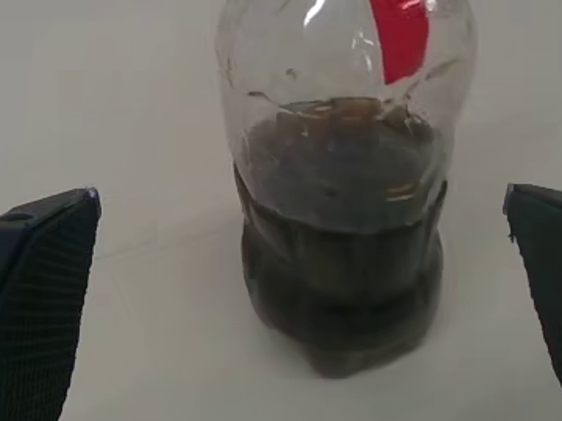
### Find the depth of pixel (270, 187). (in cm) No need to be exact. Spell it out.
fifteen centimetres

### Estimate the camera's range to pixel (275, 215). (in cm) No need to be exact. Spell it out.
sixteen centimetres

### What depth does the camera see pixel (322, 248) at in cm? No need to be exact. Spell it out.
sixteen centimetres

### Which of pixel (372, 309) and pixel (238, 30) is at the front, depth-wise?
pixel (238, 30)

